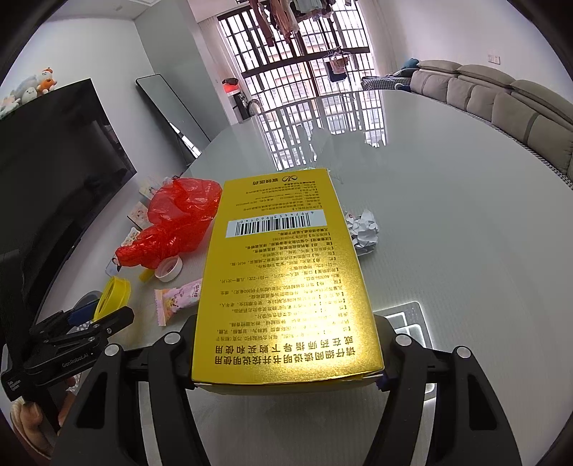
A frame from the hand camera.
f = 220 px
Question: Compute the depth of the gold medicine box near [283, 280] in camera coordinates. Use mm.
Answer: 82

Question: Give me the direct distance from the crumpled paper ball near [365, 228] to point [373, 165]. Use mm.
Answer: 163

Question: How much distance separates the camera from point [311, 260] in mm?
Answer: 87

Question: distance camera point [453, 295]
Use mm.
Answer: 130

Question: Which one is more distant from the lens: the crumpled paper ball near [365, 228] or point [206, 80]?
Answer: point [206, 80]

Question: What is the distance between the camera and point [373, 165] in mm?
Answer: 289

